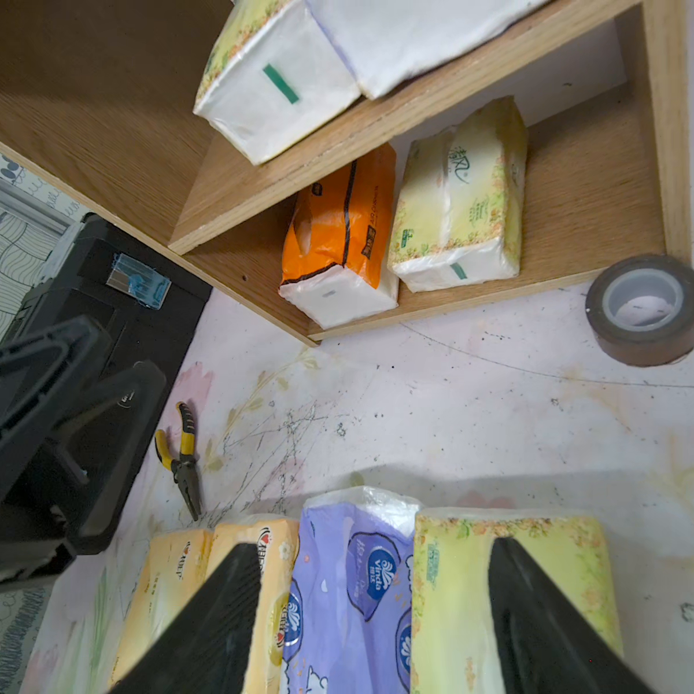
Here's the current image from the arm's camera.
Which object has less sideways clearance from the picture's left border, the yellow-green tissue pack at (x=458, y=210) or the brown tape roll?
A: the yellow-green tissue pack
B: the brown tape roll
A
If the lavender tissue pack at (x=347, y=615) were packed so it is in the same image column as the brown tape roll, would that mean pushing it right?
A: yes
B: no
A
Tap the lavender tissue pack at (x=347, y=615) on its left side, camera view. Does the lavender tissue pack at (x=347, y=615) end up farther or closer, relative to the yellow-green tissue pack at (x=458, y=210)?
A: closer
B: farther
A
